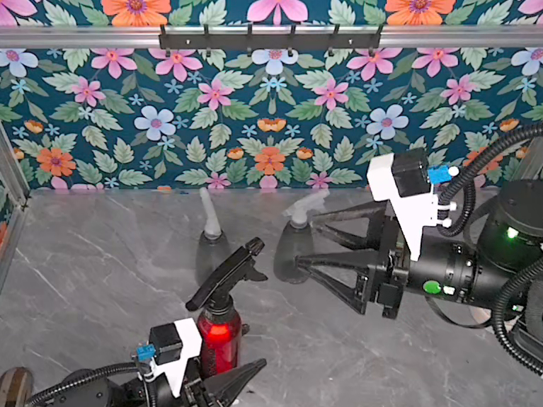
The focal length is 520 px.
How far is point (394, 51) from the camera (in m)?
0.99
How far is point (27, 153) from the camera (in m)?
1.19
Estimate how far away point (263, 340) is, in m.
0.98
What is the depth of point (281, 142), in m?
1.17
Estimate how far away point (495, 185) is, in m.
1.26
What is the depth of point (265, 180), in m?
1.24
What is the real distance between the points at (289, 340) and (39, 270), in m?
0.54
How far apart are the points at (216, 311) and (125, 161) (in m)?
0.78
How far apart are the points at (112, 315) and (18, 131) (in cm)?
46.6
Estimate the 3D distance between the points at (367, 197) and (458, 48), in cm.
37.5
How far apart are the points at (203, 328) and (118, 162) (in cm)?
76.2
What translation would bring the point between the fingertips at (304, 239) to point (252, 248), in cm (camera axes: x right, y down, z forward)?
-5.2, 0.8, -2.2
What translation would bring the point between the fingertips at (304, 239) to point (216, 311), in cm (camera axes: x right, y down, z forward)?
-8.6, 7.0, -1.0
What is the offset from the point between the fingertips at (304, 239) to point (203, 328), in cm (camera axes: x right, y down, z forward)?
-10.2, 9.2, 1.7
